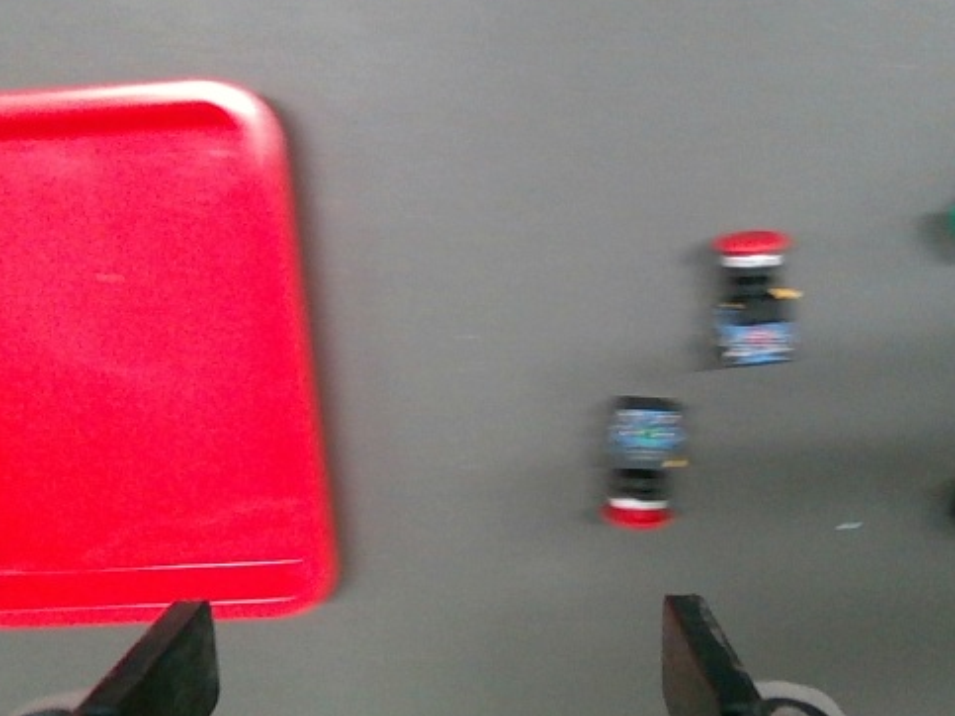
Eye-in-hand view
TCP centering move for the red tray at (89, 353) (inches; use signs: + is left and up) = [9.6, 1.5]
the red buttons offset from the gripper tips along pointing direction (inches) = 11.9
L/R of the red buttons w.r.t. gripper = right
